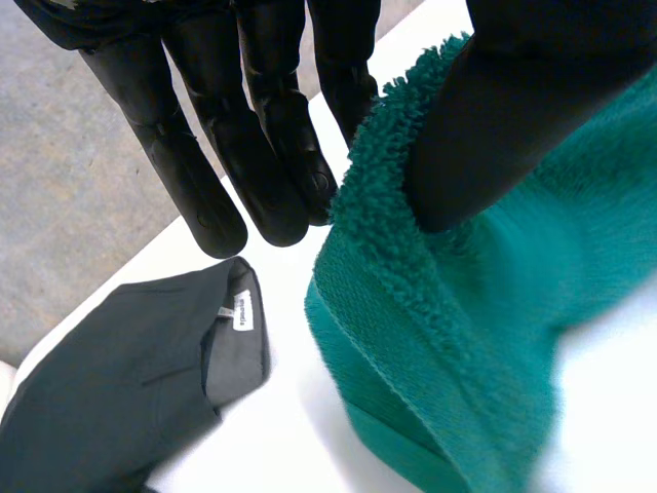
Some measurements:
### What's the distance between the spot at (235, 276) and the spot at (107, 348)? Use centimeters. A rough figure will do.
12

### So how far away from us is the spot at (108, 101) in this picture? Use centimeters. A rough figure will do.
60

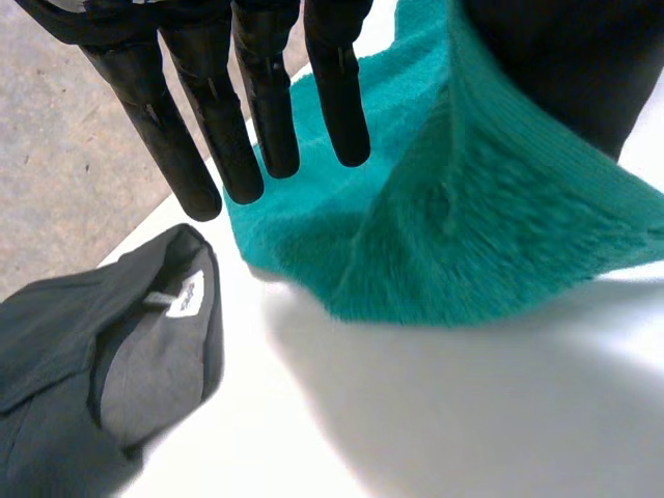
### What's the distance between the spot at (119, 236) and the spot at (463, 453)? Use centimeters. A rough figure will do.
59

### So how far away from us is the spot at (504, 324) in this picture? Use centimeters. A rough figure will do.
13

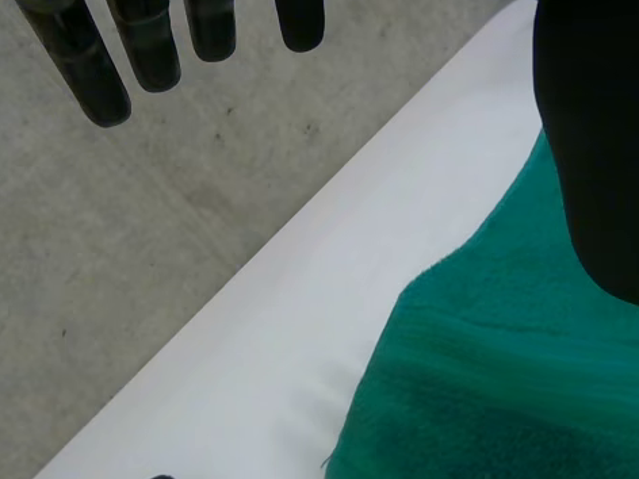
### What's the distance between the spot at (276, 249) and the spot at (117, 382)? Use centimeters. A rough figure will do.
26

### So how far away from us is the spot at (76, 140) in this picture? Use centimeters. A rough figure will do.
63

